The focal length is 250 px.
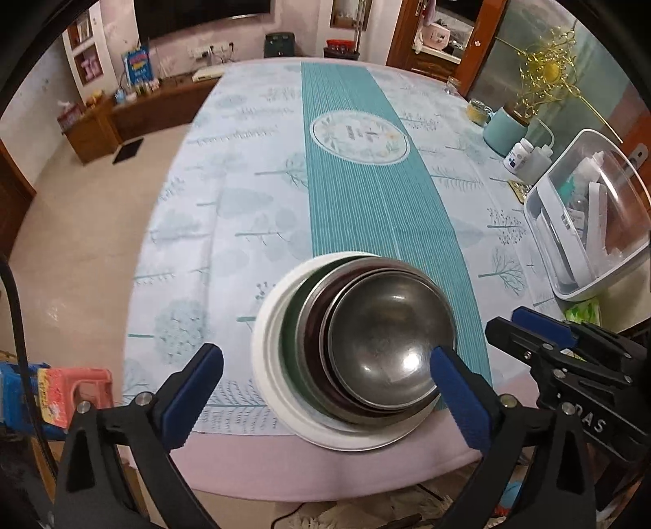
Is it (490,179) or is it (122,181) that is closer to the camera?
(490,179)

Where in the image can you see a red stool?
(81, 386)

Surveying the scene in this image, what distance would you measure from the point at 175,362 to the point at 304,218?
0.818 feet

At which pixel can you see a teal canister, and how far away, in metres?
(505, 130), 0.441 metres

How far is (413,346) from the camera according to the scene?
0.193m

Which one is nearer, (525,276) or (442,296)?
(442,296)

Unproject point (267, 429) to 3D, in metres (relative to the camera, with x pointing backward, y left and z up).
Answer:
(-0.224, 0.060, -0.161)

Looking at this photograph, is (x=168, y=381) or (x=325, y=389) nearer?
(x=168, y=381)

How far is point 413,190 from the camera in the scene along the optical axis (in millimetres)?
384

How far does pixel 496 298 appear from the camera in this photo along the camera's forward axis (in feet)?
1.038

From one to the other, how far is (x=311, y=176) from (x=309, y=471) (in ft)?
1.312

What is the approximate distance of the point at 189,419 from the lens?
0.073m

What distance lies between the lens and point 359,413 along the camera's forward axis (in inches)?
7.22

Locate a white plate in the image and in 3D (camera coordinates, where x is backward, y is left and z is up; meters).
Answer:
(265,366), at (-0.235, 0.059, -0.090)

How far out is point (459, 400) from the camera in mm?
76

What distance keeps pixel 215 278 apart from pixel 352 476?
0.283 meters

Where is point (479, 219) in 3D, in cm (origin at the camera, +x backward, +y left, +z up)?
(-37.9, -27.9, 10.3)

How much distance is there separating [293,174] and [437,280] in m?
0.267

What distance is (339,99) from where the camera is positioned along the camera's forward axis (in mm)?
502

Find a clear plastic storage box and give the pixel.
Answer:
(589,227)

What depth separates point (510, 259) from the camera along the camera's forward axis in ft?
1.155
